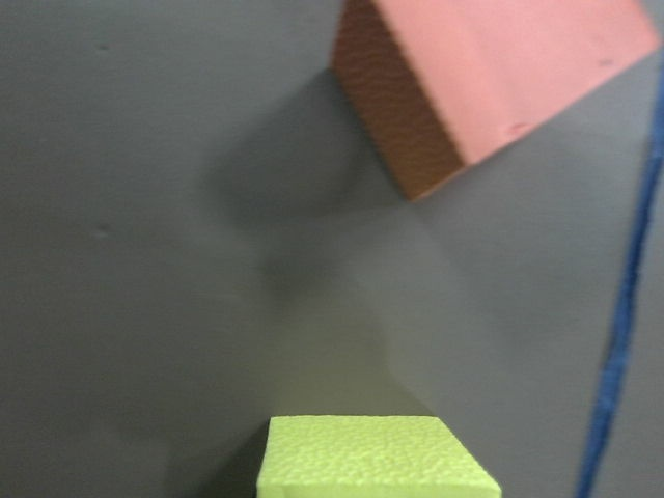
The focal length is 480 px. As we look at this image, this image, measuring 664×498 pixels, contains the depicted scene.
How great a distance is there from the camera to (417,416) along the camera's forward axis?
0.173 metres

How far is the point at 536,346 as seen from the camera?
17.9cm

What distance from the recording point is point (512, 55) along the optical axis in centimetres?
12.1

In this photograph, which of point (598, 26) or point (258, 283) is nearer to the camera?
point (598, 26)

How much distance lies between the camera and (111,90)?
0.170m

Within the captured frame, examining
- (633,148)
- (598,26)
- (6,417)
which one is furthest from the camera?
(633,148)

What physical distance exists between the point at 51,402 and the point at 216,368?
5.6cm

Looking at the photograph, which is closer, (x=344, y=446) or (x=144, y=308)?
(x=344, y=446)

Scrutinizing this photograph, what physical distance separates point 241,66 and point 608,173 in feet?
0.472

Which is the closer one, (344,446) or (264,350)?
(344,446)

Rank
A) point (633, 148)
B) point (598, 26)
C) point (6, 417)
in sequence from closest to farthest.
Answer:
point (598, 26), point (6, 417), point (633, 148)

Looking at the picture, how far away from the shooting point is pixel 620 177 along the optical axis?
185 mm

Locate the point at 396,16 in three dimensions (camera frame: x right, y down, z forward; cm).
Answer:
(1.6, -5.8, 11.8)

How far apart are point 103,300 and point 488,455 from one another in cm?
14.8

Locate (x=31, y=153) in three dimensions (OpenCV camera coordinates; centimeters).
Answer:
(-10.5, -3.4, 16.7)

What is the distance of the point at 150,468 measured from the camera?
16.6 cm

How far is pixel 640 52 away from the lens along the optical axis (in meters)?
0.124

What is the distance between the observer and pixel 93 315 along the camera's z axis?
16.7 cm

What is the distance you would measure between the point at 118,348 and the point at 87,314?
0.016 m

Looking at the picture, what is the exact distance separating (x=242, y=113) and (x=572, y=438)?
0.558 feet

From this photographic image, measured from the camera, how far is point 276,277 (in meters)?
0.172

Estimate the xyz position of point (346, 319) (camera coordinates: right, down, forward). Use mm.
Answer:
(5, 24, 174)

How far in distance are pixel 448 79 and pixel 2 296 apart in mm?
159
